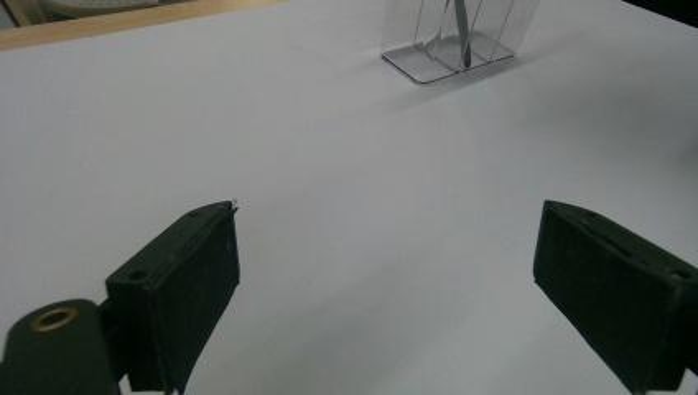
<question>camera distance: the point at (277, 311) less than the point at (287, 23)? Write 1 for yes and 0 for no.</question>
<answer>1</answer>
<question>Which is nearer to us in this shot, the point at (674, 140) or the point at (38, 147)?</question>
<answer>From the camera's viewpoint, the closer of the point at (674, 140) and the point at (38, 147) is the point at (38, 147).</answer>
<question>Need depth of the point at (242, 137) from the camera.</question>
<answer>In this image, the depth of the point at (242, 137) is roughly 23.6 cm.</answer>
<question>What's the straight distance from the point at (38, 147) over to the point at (674, 140)?</question>
<answer>In the real scene, the point at (38, 147) and the point at (674, 140) are separated by 44.0 cm, point to point.</answer>
<question>Does the point at (272, 302) lie beyond 36 cm of the camera? Write 1 for yes and 0 for no.</question>
<answer>0</answer>
<question>what depth is the point at (203, 119) at</question>
<answer>The camera is separated from the point at (203, 119) by 24.6 cm.</answer>
<question>Let me check the distance from the point at (277, 311) to the point at (272, 302).</question>
<answer>The Euclidean distance from the point at (277, 311) to the point at (272, 302) measures 0.5 cm.</answer>
